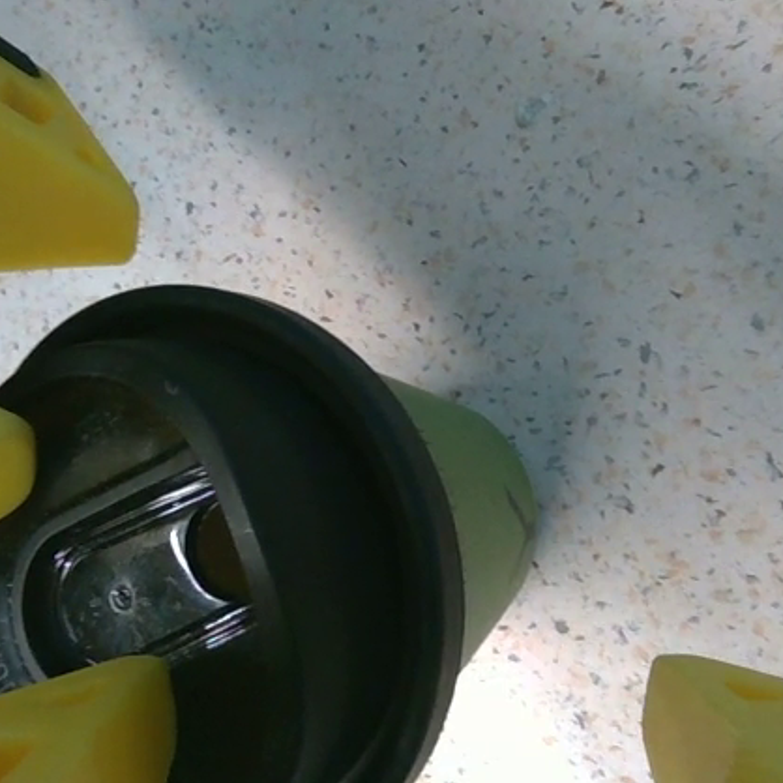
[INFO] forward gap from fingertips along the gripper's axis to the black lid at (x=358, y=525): 1.3 cm
